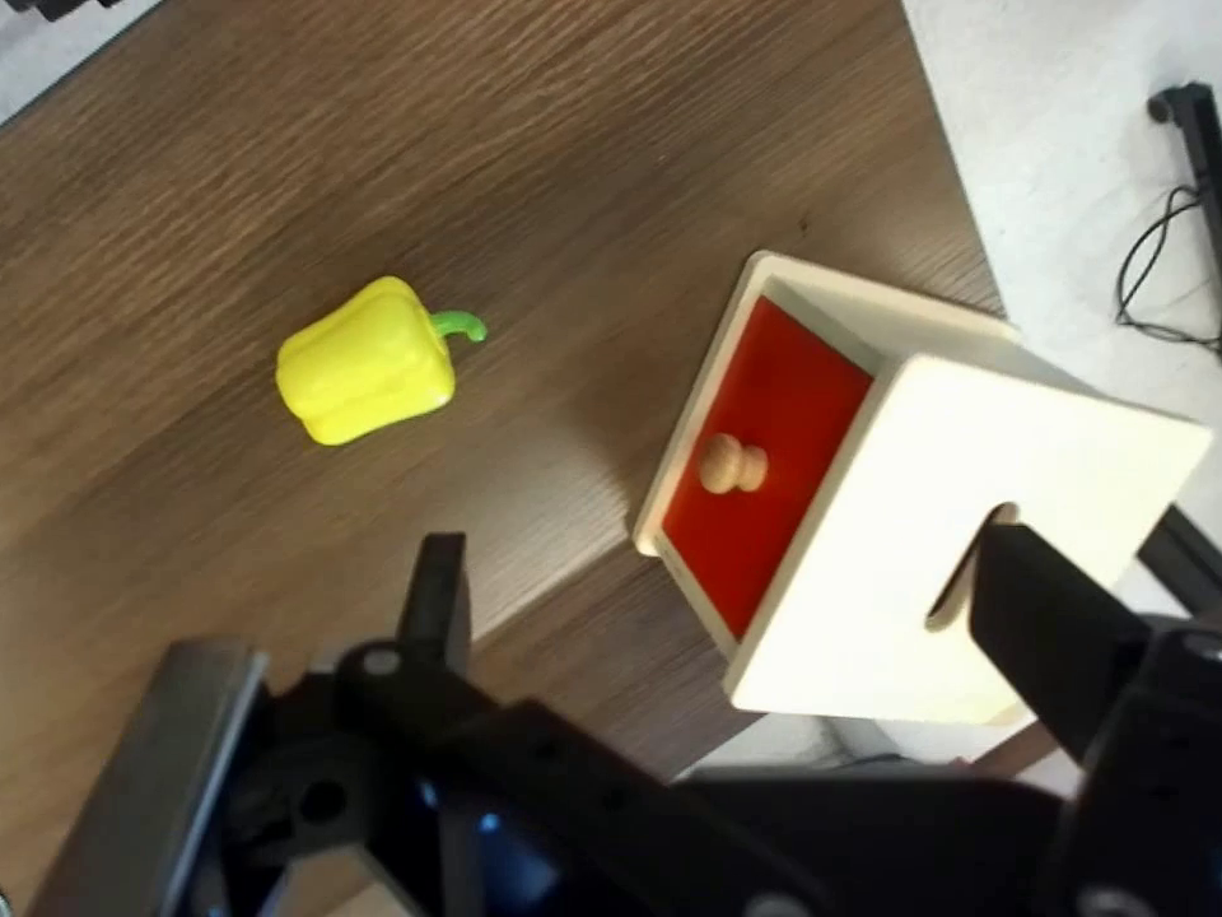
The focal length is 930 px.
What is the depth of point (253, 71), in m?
0.300
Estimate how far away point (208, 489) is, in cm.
36.7
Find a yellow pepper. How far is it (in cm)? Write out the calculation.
Pixel: (367, 371)
Endpoints: (298, 417), (453, 312)
Apparent size = sqrt((453 - 298)^2 + (417 - 312)^2) = 187 px
Real size ≈ 6.7 cm
Distance from the camera = focal length * real size / apparent size = 930 * 6.7 / 187 = 33.3 cm
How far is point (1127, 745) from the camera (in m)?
0.090
